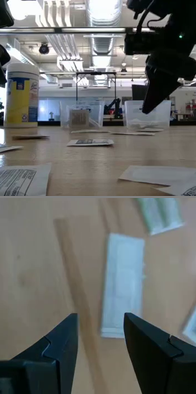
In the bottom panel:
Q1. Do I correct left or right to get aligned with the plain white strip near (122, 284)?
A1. My answer: right.

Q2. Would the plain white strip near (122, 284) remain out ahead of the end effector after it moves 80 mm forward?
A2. no

